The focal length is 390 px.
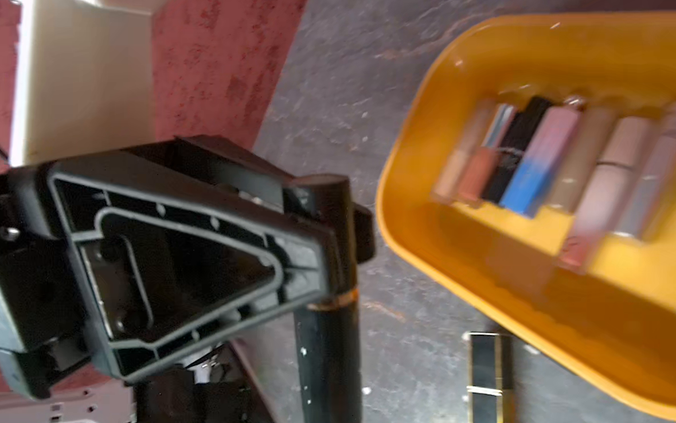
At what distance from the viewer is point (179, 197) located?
9.9 centimetres

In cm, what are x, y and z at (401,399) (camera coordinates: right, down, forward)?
(5.5, 15.5, 32.9)

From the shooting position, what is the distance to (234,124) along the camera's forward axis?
2.253 ft

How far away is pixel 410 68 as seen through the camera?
0.425 metres

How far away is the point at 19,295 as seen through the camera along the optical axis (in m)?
0.104

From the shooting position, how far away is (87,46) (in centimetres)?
12.3

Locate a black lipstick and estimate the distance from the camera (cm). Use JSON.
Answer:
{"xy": [328, 371], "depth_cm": 11.0}

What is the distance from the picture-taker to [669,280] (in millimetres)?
224

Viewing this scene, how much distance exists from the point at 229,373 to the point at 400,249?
1.204ft

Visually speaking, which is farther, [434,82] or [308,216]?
[434,82]

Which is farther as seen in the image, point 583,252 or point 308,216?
point 583,252

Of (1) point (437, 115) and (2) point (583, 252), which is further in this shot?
(1) point (437, 115)

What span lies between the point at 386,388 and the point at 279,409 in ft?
0.552

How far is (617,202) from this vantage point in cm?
23.9

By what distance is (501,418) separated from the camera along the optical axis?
24.8 centimetres

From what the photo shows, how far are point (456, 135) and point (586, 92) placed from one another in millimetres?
92

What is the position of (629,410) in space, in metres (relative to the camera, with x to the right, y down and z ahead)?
(0.169, 0.108, 0.221)

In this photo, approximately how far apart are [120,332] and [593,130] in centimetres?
28.3
